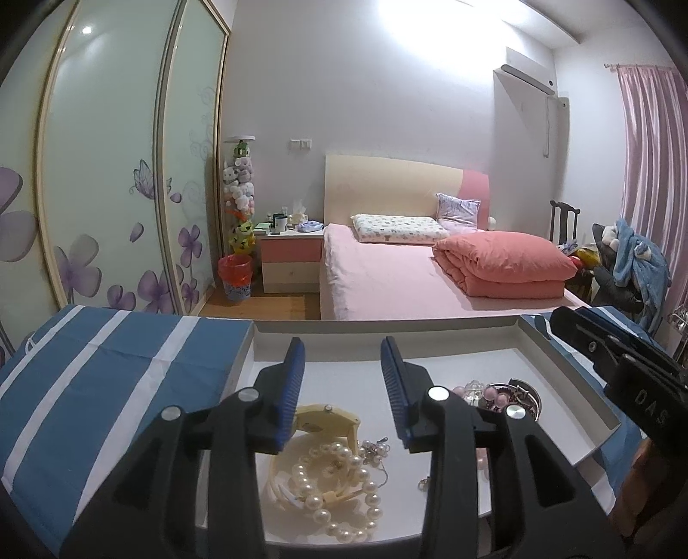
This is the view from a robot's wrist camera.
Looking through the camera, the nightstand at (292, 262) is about 1841 mm away.
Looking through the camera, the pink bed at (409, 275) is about 1262 mm away.
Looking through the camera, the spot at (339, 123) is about 1810 mm away.
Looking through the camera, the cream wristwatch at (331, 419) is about 154 mm away.
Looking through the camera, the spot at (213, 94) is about 1479 mm away.
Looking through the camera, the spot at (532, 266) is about 995 mm away.
